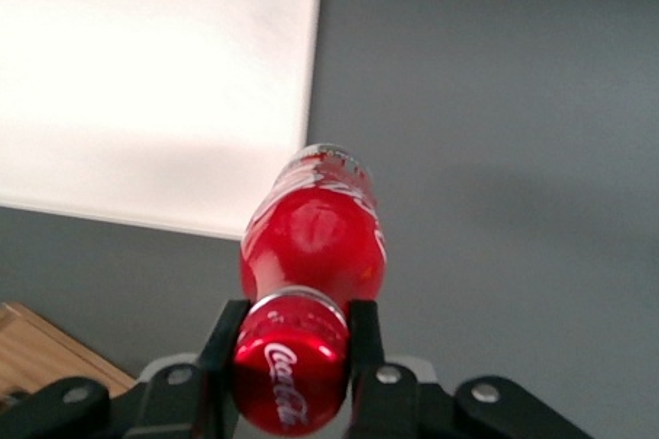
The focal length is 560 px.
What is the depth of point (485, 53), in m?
0.484
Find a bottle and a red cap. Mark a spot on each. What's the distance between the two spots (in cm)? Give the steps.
Bottle: at (312, 252), depth ≈ 17.3 cm
Red cap: at (293, 346), depth ≈ 12.4 cm
Difference in the image plane ≈ 1.2 cm
Depth difference = 17.3 - 12.4 = 4.9 cm
Distance = sqrt(difference in the image plane^2 + depth difference^2) = sqrt(1.2^2 + 4.9^2) = 5.0 cm
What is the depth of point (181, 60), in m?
0.512
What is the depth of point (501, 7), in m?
0.478
